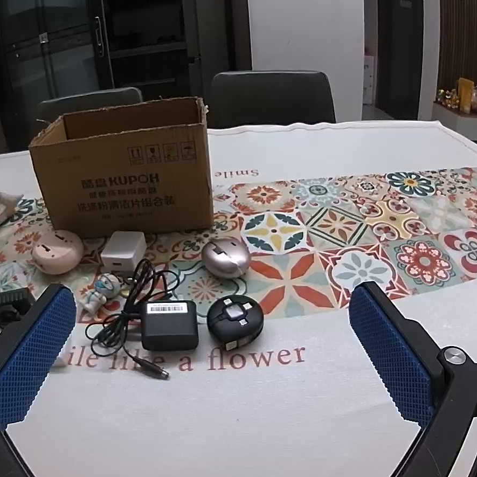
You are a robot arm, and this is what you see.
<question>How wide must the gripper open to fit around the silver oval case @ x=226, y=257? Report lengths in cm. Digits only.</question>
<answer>5.3</answer>
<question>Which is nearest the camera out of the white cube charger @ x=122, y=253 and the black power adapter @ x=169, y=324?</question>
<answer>black power adapter</answer>
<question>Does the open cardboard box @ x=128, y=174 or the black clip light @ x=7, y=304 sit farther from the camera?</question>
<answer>open cardboard box</answer>
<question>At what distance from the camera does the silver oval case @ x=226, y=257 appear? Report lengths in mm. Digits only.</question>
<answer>352</answer>
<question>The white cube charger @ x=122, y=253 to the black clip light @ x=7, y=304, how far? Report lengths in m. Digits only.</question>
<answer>0.153</answer>
